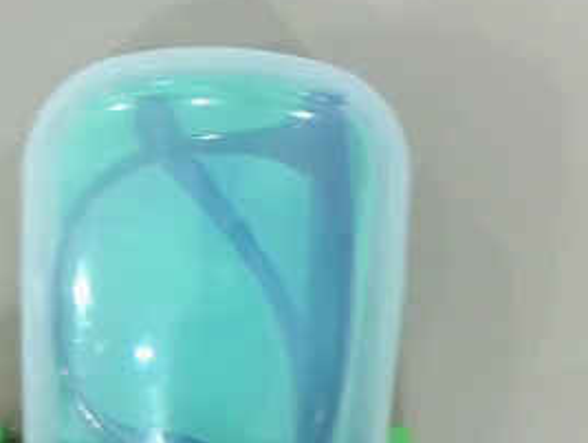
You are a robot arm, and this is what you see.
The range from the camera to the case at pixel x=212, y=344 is 12.6 cm.
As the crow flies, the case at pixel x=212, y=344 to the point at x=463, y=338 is 5.7 cm.
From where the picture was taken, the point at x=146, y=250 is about 12.5 cm away.
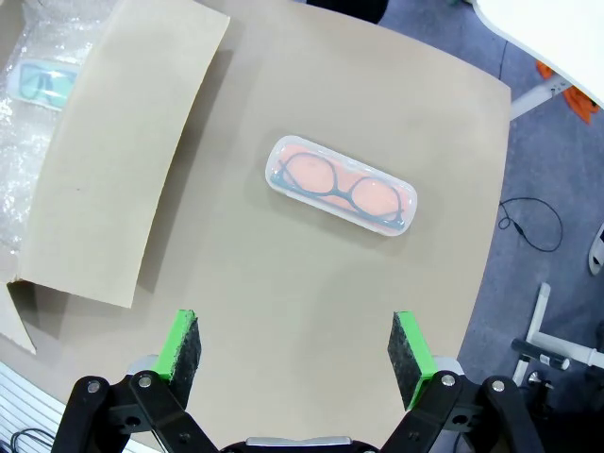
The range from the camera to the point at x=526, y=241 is 128.2 cm.
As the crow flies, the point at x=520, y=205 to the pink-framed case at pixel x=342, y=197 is 130.9 cm.
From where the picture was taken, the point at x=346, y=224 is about 36.9 cm away.
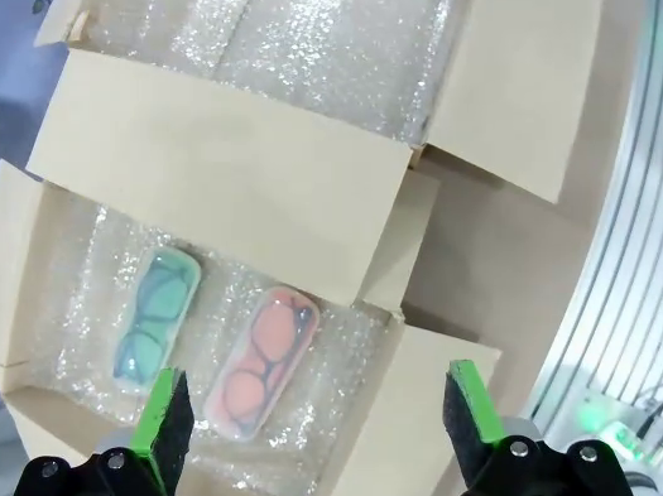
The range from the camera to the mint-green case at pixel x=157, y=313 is 44.9 cm.
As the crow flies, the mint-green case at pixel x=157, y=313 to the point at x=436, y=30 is 40.6 cm.
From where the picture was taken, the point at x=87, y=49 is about 37.6 cm away.
